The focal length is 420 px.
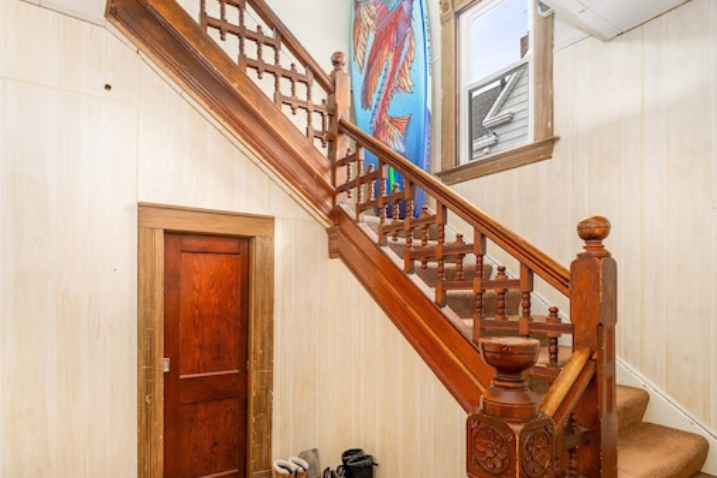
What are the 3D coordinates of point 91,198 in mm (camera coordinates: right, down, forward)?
(-1589, -237, 2438)

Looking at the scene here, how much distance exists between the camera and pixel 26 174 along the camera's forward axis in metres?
2.26

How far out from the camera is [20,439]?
84.8 inches

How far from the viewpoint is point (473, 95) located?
12.2 feet

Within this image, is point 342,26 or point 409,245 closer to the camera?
point 409,245

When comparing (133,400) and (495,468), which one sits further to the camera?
(133,400)

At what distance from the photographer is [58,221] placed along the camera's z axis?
7.67 feet

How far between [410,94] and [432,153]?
0.61 meters

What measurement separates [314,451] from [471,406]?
64.3 inches

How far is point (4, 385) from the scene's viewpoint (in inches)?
83.9

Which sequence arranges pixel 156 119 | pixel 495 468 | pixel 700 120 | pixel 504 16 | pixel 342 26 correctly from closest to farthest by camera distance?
pixel 495 468 → pixel 700 120 → pixel 156 119 → pixel 504 16 → pixel 342 26

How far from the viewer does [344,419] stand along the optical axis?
3.04 m

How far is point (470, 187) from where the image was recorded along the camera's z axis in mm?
3524

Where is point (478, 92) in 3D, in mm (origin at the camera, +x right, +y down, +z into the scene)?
(1009, -1236, 3666)

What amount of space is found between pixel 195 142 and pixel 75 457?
2.03m

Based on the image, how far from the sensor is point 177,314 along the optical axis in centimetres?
277

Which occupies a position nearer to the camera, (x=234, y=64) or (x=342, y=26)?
(x=234, y=64)

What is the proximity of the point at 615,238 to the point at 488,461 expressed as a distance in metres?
1.93

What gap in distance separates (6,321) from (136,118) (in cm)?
138

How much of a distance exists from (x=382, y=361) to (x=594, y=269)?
1.50 m

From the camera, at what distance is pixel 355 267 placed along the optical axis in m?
2.90

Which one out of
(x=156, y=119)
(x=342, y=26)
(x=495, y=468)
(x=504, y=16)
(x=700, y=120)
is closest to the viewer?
(x=495, y=468)

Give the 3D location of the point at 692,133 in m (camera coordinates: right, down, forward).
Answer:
(1.68, -0.53, 2.23)
